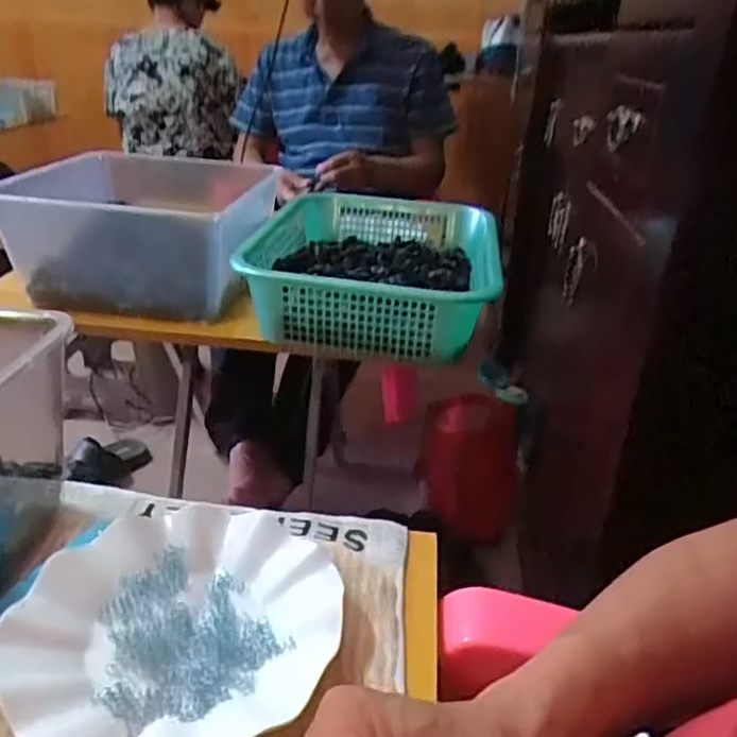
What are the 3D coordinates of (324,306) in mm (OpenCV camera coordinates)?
(-48, -68, 726)

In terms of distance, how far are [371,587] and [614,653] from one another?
0.515 ft

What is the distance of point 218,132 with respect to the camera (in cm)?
168.9

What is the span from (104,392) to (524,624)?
1245mm

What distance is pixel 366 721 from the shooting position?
0.847 feet

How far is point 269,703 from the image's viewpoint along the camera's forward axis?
0.350 metres

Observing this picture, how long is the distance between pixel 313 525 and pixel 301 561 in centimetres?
5.4

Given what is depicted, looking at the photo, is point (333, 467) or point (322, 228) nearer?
point (322, 228)

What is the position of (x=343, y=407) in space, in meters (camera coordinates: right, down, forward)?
(-0.050, 0.077, 1.324)

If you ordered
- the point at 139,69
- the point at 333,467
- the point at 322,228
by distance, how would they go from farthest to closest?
the point at 139,69, the point at 333,467, the point at 322,228

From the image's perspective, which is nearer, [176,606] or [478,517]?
[176,606]

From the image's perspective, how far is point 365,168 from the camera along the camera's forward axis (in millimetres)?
1491

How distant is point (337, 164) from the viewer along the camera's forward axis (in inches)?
54.47

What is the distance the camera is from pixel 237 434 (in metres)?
1.286

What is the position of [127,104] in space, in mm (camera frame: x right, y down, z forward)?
(-618, -678, 1709)

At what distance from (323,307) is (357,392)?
609 millimetres

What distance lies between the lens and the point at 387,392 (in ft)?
4.455

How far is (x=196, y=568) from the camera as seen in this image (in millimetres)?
437

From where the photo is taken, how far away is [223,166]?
0.981 m

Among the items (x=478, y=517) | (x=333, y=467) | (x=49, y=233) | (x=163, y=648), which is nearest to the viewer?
(x=163, y=648)

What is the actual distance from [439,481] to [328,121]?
3.027ft

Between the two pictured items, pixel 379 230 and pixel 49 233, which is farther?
pixel 379 230
